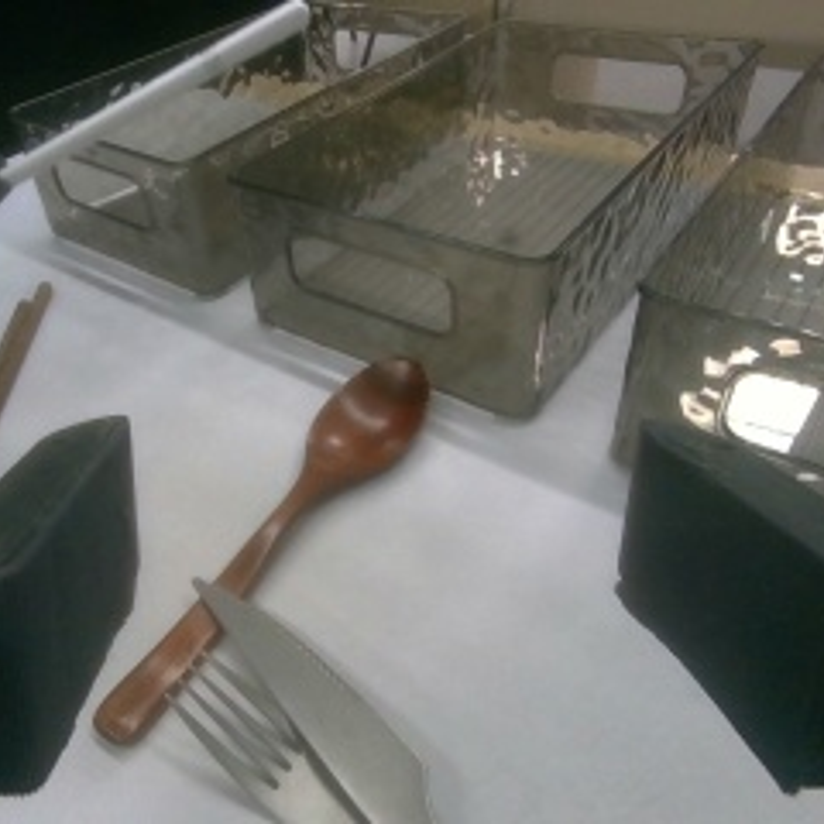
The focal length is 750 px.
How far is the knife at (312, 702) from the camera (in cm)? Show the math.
Actual size ≈ 1.7 cm
Opposite edges: (293, 719), (340, 680)
Size in the image = √((340 - 293)² + (719 - 680)²) = 61 px
Depth = focal length · actual size / size in the image = 750 · 1.7 / 61 = 20.9 cm
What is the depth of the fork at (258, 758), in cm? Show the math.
Actual size ≈ 2.0 cm
Opposite edges: (237, 780), (291, 726)
Size in the image = √((291 - 237)² + (780 - 726)²) = 76 px
Depth = focal length · actual size / size in the image = 750 · 2.0 / 76 = 19.7 cm
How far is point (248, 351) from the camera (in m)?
0.36
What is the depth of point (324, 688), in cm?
21.8
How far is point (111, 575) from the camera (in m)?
0.09
